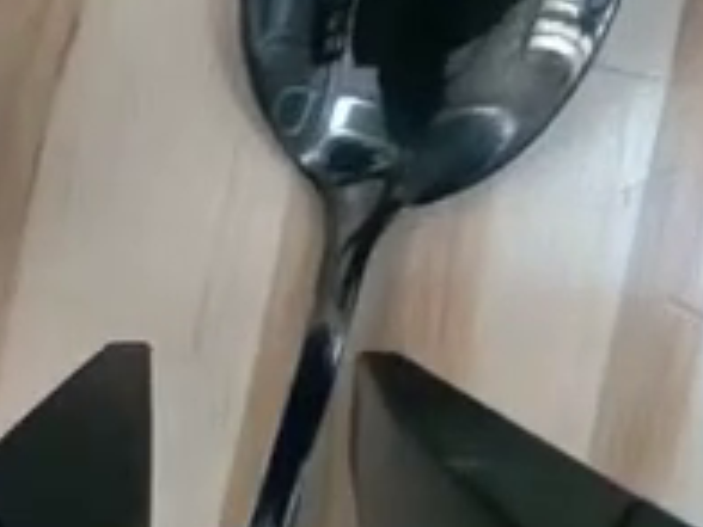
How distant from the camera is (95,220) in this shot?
0.479ft

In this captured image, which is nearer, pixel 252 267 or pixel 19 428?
pixel 19 428

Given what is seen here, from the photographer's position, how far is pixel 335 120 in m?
0.132

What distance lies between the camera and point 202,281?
0.484 ft

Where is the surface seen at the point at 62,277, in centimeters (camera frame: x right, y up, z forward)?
(-3.7, -0.2, 14.6)

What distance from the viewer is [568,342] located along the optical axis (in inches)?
5.98

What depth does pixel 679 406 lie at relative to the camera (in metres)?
0.153

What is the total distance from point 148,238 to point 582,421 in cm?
5.8

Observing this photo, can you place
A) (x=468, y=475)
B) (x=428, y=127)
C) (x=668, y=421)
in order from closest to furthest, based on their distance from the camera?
(x=468, y=475) < (x=428, y=127) < (x=668, y=421)

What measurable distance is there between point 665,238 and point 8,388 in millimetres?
84

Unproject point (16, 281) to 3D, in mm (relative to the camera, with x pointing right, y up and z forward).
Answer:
(-43, -2, 145)

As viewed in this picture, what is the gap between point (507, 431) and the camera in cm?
8.8

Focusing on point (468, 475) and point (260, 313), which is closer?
point (468, 475)

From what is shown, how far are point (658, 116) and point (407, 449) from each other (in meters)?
0.080

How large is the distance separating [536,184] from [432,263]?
0.053ft

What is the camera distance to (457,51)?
5.07 inches

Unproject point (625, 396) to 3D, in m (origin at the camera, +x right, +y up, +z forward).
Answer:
(0.033, -0.016, 0.153)

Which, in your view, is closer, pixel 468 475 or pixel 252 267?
pixel 468 475

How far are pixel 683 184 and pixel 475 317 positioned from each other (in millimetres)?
30

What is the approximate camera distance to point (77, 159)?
0.477 ft

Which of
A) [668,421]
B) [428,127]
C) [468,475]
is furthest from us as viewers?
[668,421]

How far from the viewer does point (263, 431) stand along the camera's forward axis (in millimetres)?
149

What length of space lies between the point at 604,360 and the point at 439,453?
2.91 inches
